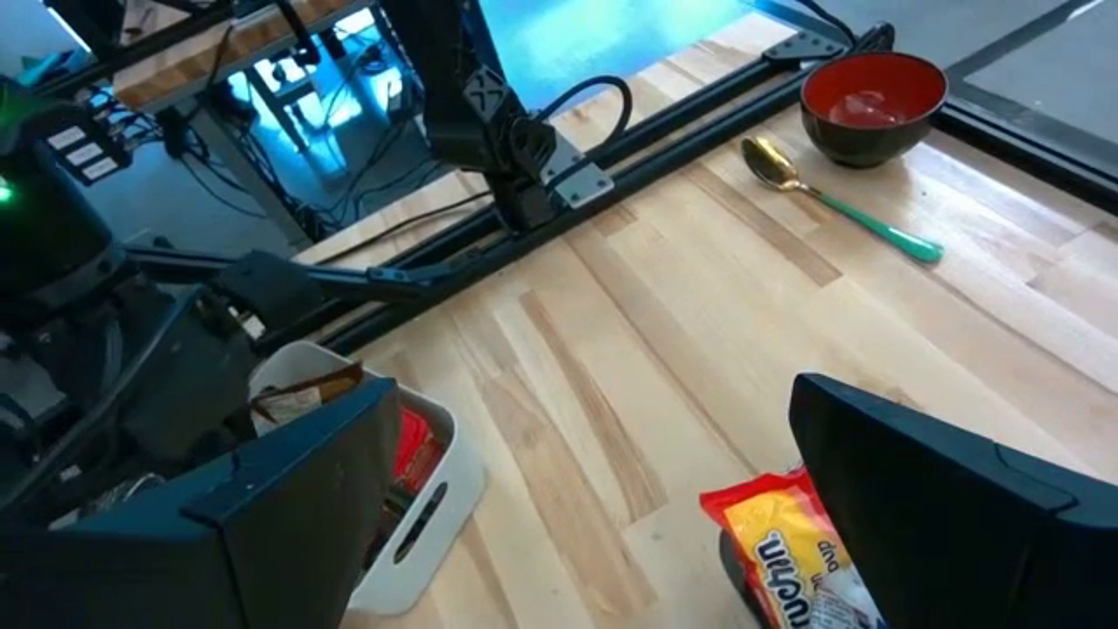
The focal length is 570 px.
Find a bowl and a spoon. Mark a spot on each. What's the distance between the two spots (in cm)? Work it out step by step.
Bowl: pixel (876, 93), depth ≈ 51.8 cm
Spoon: pixel (766, 159), depth ≈ 53.3 cm
Gap across the image ≈ 11.3 cm
Depth gap = 53.3 - 51.8 = 1.5 cm
Straight-line distance = √(gap across the image² + depth gap²) = √(11.3² + 1.5²) = 11.4 cm
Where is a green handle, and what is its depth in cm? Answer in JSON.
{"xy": [921, 250], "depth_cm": 45.0}
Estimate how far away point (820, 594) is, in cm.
27.1
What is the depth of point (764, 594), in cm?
27.8
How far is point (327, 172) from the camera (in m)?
2.126
